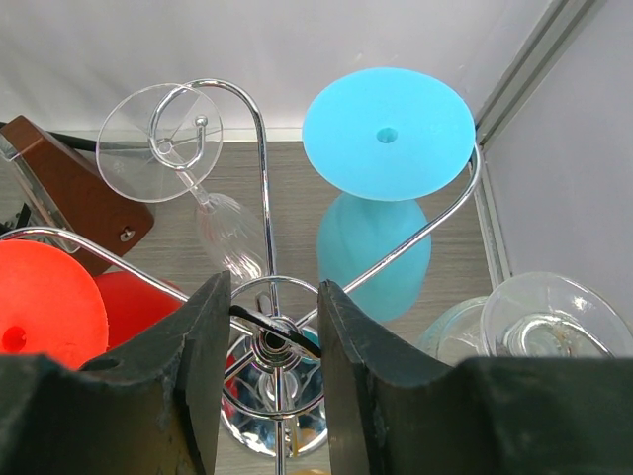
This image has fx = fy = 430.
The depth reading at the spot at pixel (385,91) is 21 centimetres.
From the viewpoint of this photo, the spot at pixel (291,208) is 56 centimetres away.
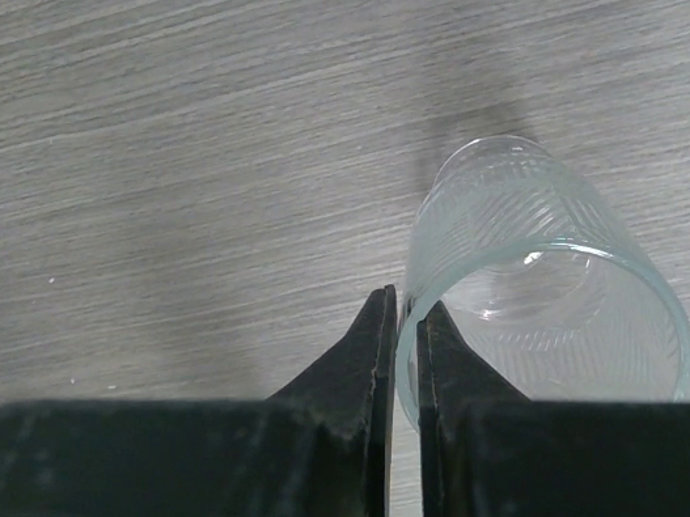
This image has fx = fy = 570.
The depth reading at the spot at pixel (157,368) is 32 centimetres.
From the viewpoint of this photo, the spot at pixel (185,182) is 28 centimetres away.
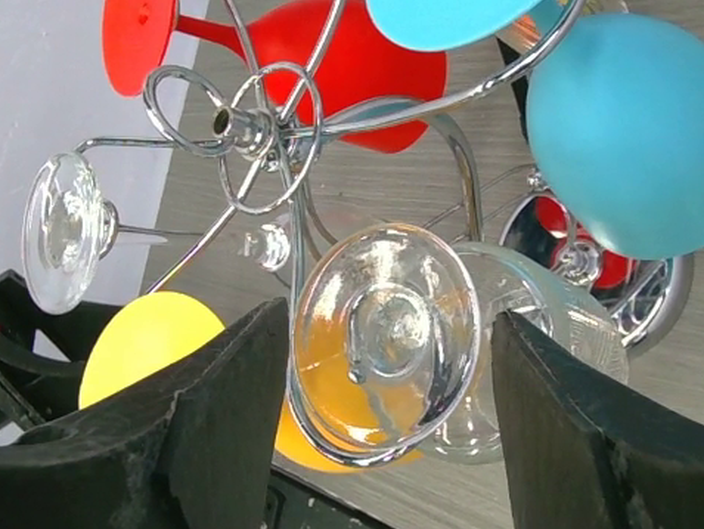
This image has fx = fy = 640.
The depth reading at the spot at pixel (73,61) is 83 centimetres.
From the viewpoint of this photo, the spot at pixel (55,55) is 81 centimetres away.
